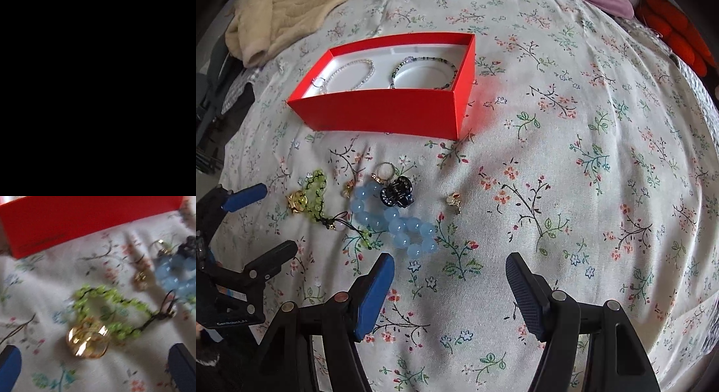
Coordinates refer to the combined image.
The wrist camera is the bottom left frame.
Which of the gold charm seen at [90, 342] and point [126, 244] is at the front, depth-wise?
The gold charm seen at [90, 342]
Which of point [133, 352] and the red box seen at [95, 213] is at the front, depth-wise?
Point [133, 352]
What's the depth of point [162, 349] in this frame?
14.0 cm
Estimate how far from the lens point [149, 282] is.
16.3 cm
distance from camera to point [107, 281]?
16.2 cm
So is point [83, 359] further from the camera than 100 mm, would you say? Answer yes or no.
Yes
